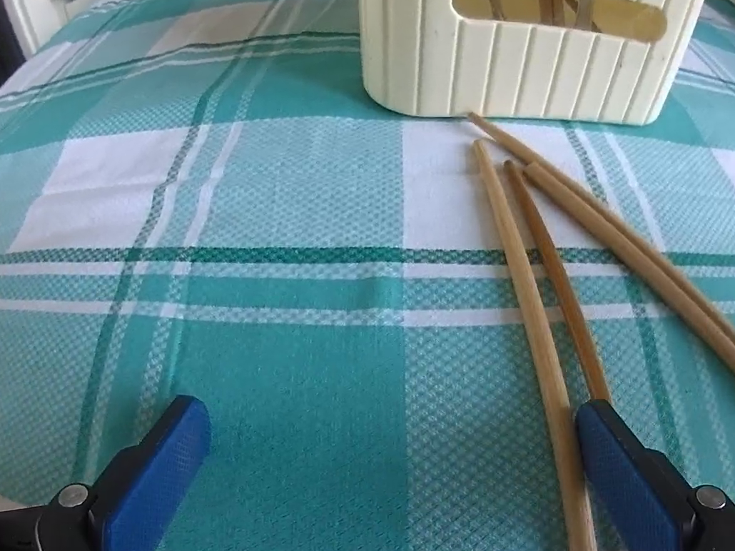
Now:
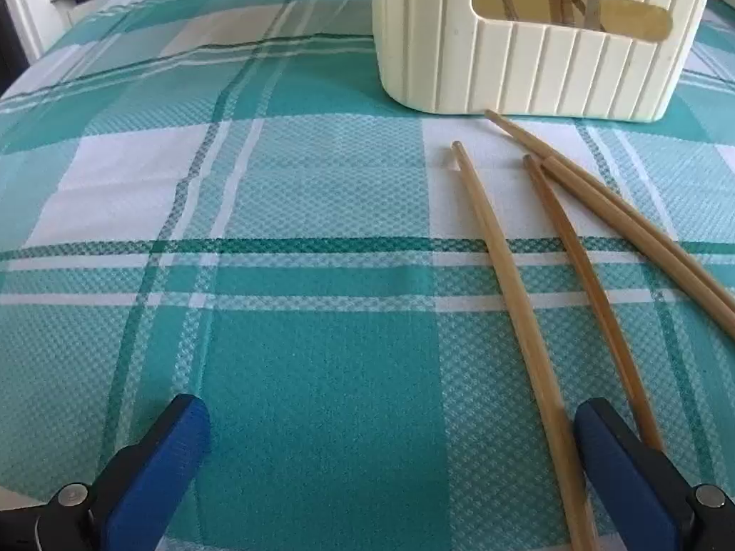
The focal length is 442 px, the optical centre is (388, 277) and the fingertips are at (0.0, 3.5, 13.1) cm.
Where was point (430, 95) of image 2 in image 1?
[411, 97]
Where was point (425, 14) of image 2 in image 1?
[404, 14]
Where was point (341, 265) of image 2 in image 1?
[310, 277]
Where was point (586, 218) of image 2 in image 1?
[568, 228]
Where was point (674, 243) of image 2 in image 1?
[660, 254]
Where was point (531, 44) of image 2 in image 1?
[516, 44]
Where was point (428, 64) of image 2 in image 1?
[408, 65]
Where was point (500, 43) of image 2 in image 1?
[483, 43]
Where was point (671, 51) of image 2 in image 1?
[665, 51]
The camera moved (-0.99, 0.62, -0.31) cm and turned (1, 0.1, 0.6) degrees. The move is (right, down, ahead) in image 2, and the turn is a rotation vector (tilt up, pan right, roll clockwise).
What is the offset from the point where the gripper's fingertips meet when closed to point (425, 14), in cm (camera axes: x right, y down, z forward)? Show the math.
Same point in image 1: (404, 14)
Lens distortion: too large to triangulate
Depth ≈ 15.2 cm
Right of the camera ≈ 1.5 cm
Down from the camera ≈ -10.4 cm
Offset = (right, down, depth) − fingertips = (1.5, -10.4, 15.2) − (0.0, 3.5, 13.1) = (1.5, -13.9, 2.1) cm
Would the fingertips close on that exact spot? no
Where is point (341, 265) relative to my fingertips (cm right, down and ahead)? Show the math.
Same point in image 1: (310, 277)
Lens distortion: small
Corrected for the turn = (310, 277) rotated by (-1, -0.1, -0.6) degrees = (309, 286)
Disparity in x = 309 − 341 = -32 px
Pixels from centre = 309 − 388 = -79 px
Depth = (focal length × move right − pixels from centre × move ahead) ÷ disparity = (442 × (-0.99) − (-79) × (-0.31)) ÷ (-32) = (-437.58 − 24.49) ÷ (-32) = -462.07 ÷ (-32) = 14.4 cm
Right of the camera = (x − centre x) × depth ÷ focal length = (341 − 388) × 14.4 ÷ 442 = -1.5 cm
Down from the camera = (y − centre y) × depth ÷ focal length = (265 − 277) × 14.4 ÷ 442 = -0.4 cm
Offset = (right, down, depth) − fingertips = (-1.5, -0.4, 14.4) − (0.0, 3.5, 13.1) = (-1.5, -3.9, 1.3) cm
Would the fingertips close on that exact spot? no
